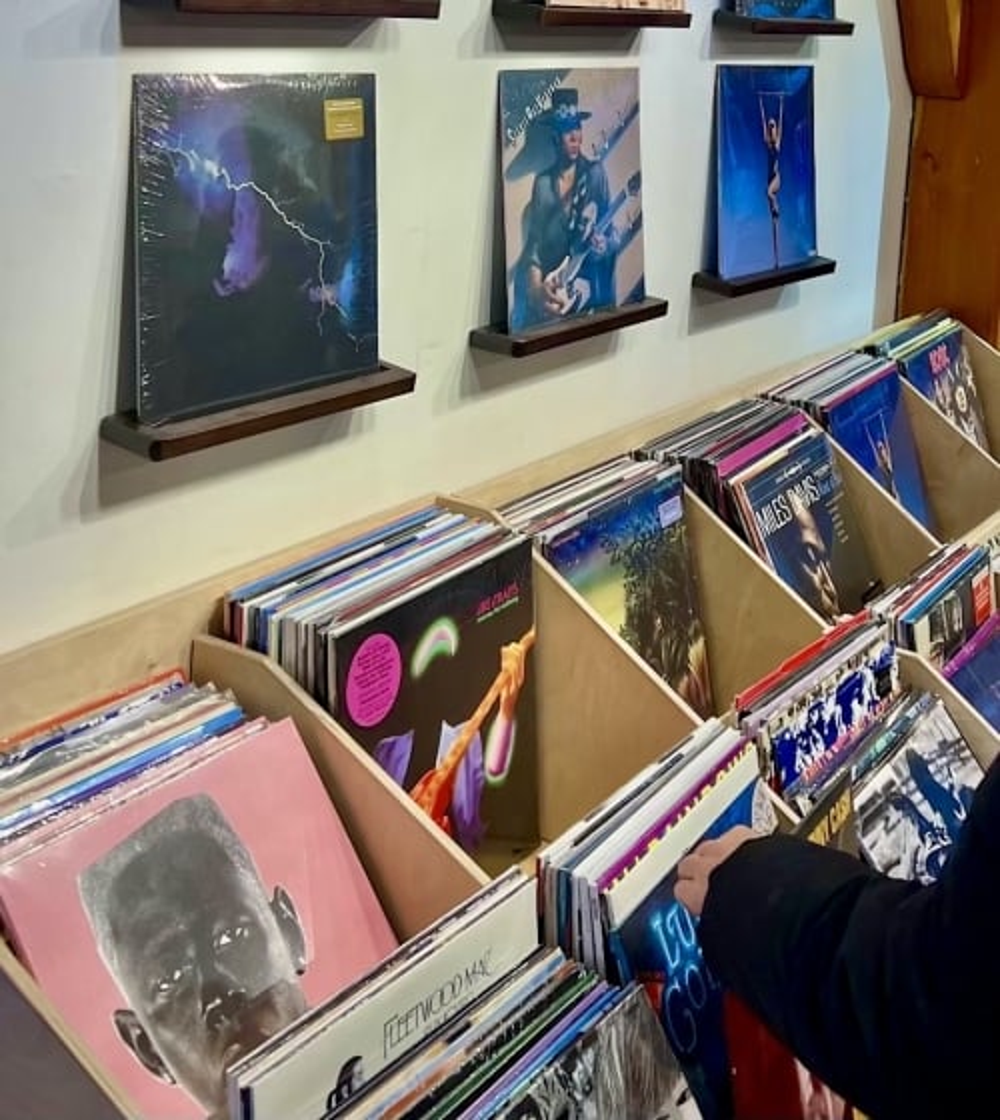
<question>The album cover with guitarist near x=571, y=193 and the red album cover near x=773, y=1075: distance? Answer in metres. Tell me briefly.</question>
<answer>About 1.05 m apart.</answer>
<question>How far away from the viewer does the album cover with guitarist near x=571, y=193 sit? Answer in metres. Answer in a sentence.</question>
<answer>I'd say 2.49 m.</answer>
<question>how far away is the point at x=653, y=429 from the point at x=247, y=935
Answer in metres. Tell me briefly.</question>
<answer>~1.05 m</answer>
<question>The point at x=453, y=71 — depth? Answer in metres. Tell me briefly.</question>
<answer>Close to 2.30 m.</answer>
<question>From this vantage point, how far off is the red album cover near x=773, y=1075? Answer in metres. Tell me briefly.</question>
<answer>Roughly 1.98 m from the viewpoint.</answer>
<question>How much more distant than the point at x=247, y=935 is the point at x=757, y=269? Answer in metres. Answer in a sentence.</question>
<answer>The gap is 0.94 m.</answer>
<question>Tell me how far into the scene the point at x=653, y=429 sits, measured from the camera. Answer in metres. Tell me briefly.</question>
<answer>Depth: 2.75 m.</answer>
